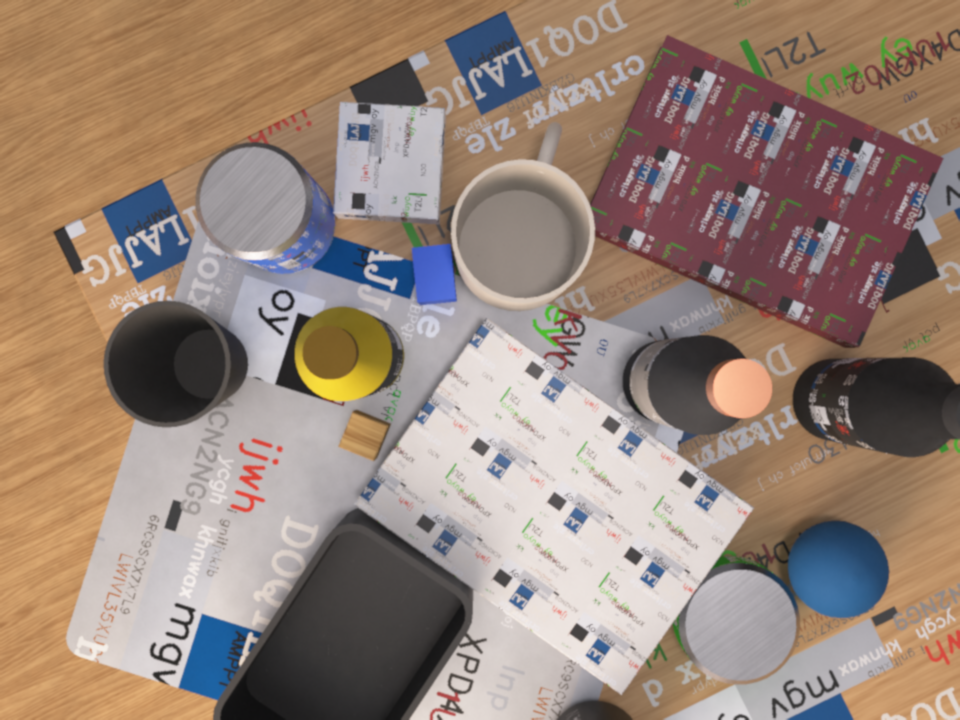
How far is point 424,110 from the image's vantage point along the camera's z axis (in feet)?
2.421

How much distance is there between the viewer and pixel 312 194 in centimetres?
66.0

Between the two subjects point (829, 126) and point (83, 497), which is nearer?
point (829, 126)

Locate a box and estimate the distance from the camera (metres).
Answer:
(554, 506), 0.708 metres

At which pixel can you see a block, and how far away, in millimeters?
[434,274], 730 millimeters

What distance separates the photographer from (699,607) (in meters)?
0.730

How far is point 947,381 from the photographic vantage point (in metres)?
0.591

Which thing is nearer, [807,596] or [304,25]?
[807,596]

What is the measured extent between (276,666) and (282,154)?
14.42 inches

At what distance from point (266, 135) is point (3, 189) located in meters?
0.820

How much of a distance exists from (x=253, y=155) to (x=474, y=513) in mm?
274

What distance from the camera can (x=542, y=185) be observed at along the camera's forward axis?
0.723 m

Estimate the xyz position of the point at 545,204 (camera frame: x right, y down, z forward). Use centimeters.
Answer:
(4.7, -11.3, 76.2)

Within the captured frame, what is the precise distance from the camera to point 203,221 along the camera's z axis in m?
0.657

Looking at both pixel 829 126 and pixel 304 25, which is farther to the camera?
pixel 304 25

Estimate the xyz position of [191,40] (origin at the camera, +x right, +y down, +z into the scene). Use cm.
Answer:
(-39.0, -43.2, 142.3)

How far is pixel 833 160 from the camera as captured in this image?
2.420ft

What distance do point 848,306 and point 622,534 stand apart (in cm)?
22.6

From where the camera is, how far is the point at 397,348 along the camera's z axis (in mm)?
705
